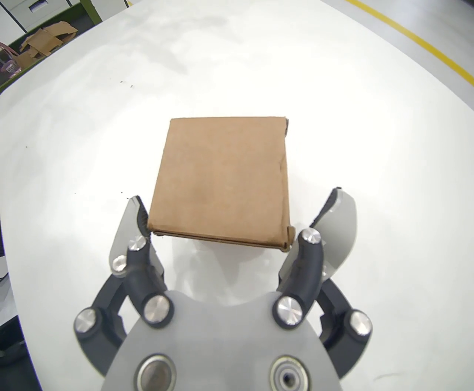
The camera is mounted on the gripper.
Please tell me the depth of the cardboard at pixel (221, 186) as seen from the camera.
Answer:
10.2 centimeters.
To pick up the cardboard at pixel (221, 186), how wide is it across?
Answer:
7.8 centimeters.
